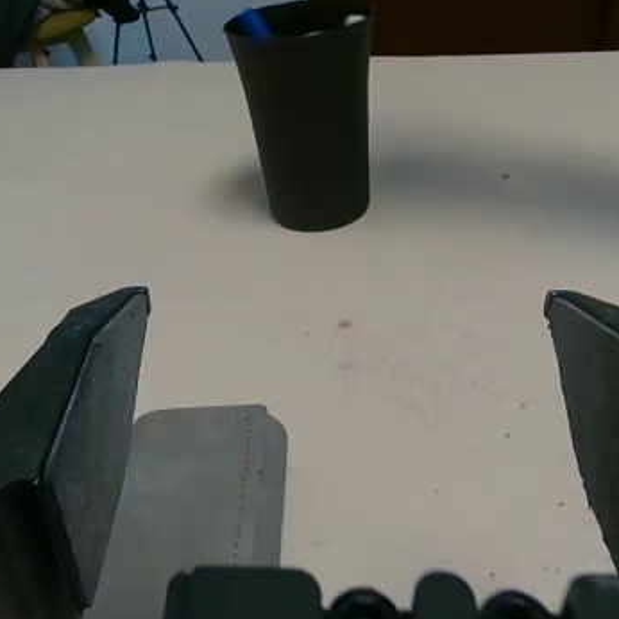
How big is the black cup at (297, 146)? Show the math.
True size: about 13.3 cm
Edge pixels: (297, 2), (297, 229)
Size in the image = 229 - 2 = 227 px
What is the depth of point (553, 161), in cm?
43.4
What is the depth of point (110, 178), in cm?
51.1
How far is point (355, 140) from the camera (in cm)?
38.8
